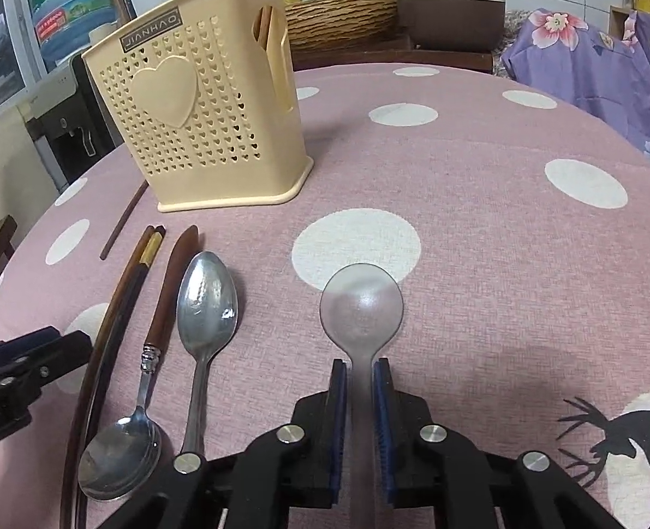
Input: Estimate, in the real 3D scene, the distance from the point at (165, 246) to the point at (284, 332). (Unit: centimetres)
Output: Roughly 13.0 cm.
Input: In this image, which is closer: the point at (191, 210) or the point at (386, 275)?
Output: The point at (386, 275).
Input: Can you tell how far the point at (459, 244) is from the camera in centimetres?
Output: Roughly 17.0 cm.
Input: The point at (284, 332) — depth in centimetres?
Output: Roughly 15.2 cm.
Input: For this image, is the point at (165, 246) less than 49 cm away from the camera? (yes/no)
Output: Yes.
Input: Is the separation between the point at (360, 52) and the camera under 100 cm? (yes/no)
Output: Yes.
Input: Tell me the distance from the camera to the point at (597, 48). (Unit: centimetres)
Output: Roughly 40.3 cm.
